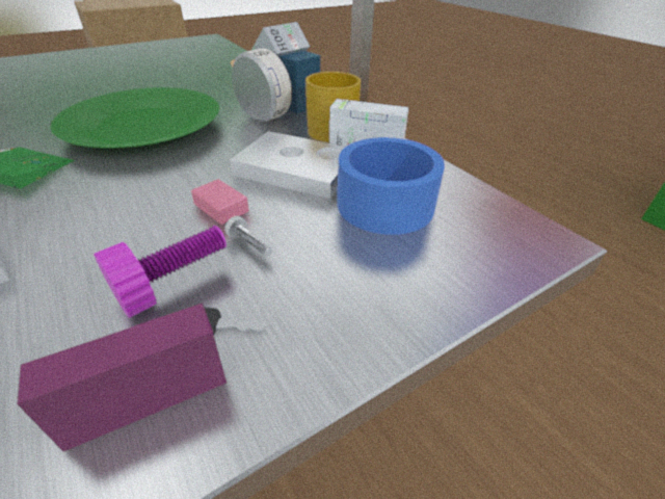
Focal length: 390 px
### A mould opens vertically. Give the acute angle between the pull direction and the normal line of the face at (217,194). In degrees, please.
0

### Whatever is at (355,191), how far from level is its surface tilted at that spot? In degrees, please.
90

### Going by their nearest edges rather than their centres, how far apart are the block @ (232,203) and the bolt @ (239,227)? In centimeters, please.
2.0

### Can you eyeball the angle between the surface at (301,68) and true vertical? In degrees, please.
0

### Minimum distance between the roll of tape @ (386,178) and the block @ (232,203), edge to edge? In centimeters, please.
8.3

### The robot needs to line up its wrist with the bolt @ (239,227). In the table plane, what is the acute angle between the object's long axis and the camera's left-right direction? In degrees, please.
46

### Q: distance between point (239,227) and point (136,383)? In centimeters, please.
15.9

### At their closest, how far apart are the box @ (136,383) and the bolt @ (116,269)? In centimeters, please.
4.3

